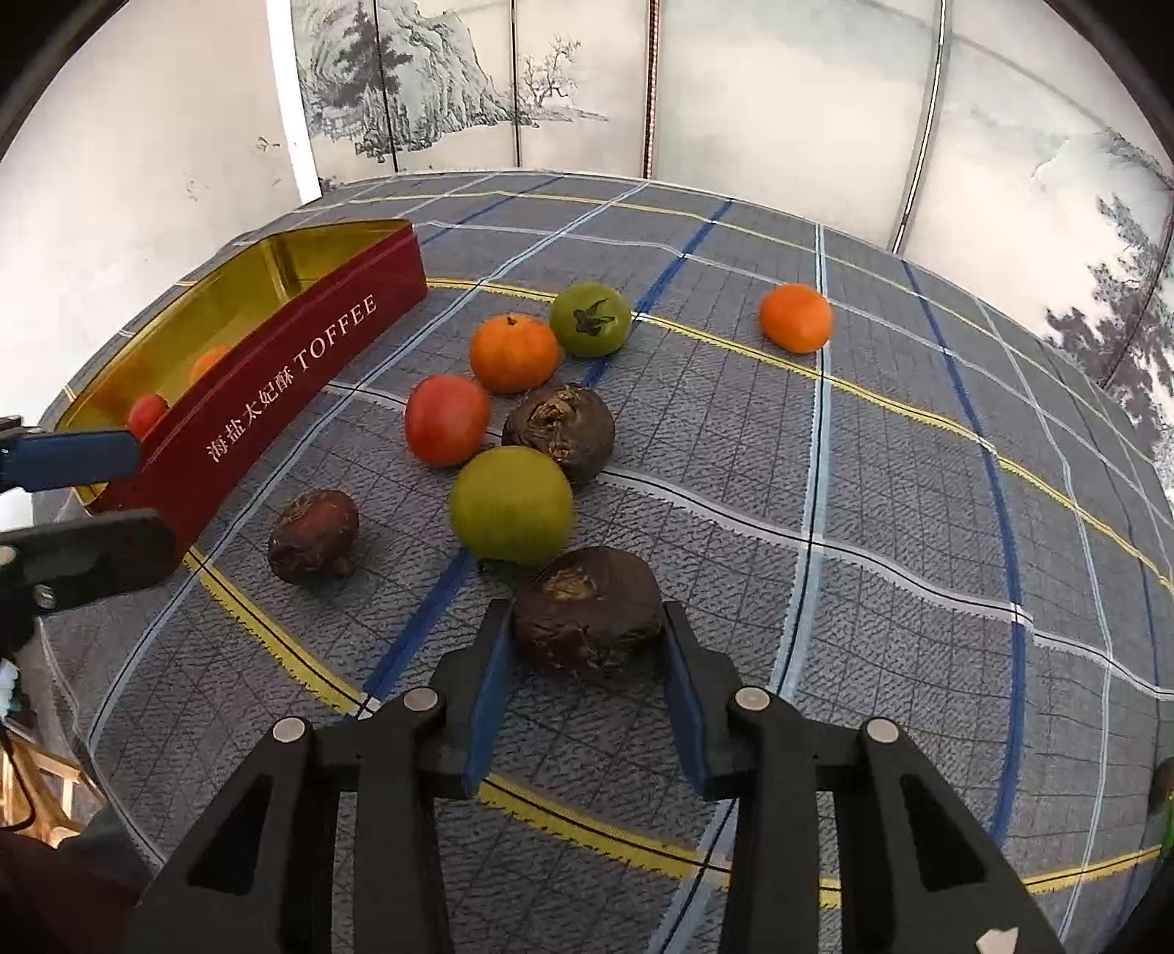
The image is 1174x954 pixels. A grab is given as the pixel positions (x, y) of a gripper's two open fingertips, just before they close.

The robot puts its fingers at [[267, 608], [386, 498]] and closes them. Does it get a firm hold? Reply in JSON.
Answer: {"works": true}

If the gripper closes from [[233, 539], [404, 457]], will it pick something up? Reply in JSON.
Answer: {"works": false, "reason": "slips"}

